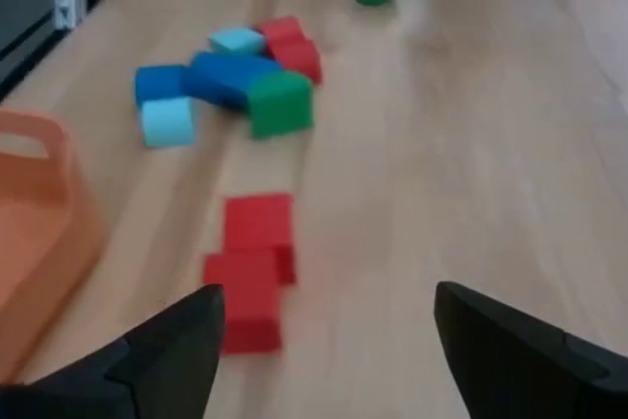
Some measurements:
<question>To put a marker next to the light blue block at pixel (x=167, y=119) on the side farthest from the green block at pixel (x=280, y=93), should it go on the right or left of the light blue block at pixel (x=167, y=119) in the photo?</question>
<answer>left</answer>
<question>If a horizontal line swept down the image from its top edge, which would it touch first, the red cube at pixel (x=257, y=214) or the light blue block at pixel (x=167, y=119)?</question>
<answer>the light blue block</answer>
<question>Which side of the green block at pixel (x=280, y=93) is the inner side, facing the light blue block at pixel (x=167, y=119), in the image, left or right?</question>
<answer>left</answer>
